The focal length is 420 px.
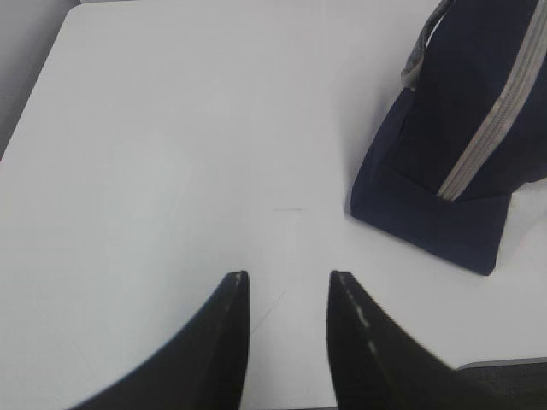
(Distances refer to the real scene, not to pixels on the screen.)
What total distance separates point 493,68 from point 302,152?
0.244 m

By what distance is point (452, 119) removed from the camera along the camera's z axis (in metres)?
0.295

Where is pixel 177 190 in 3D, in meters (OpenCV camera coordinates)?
(-0.106, 0.000, 0.463)

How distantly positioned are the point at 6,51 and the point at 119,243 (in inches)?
14.37

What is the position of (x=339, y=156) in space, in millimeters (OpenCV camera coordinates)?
(76, -40, 485)

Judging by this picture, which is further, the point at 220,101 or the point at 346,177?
the point at 220,101

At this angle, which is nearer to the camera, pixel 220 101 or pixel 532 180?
pixel 532 180

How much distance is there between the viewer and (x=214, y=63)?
0.602m

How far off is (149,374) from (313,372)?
0.988 ft

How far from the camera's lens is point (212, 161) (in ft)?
1.601

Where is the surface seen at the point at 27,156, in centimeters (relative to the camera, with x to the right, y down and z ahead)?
(-29.1, -4.1, 50.2)

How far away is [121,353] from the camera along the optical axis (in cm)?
35.8

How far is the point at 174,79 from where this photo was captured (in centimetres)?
58.2

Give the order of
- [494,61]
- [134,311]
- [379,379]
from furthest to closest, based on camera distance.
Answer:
[134,311] > [494,61] > [379,379]

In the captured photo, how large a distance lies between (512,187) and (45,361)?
1.326ft

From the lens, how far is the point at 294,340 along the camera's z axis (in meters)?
0.359

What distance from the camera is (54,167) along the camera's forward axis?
0.489m

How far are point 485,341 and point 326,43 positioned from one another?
44.7 centimetres

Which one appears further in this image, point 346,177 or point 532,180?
point 346,177

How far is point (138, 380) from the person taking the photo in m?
0.068

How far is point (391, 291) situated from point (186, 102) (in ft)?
1.137

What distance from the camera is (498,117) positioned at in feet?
0.913

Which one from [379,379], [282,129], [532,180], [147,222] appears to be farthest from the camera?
[282,129]
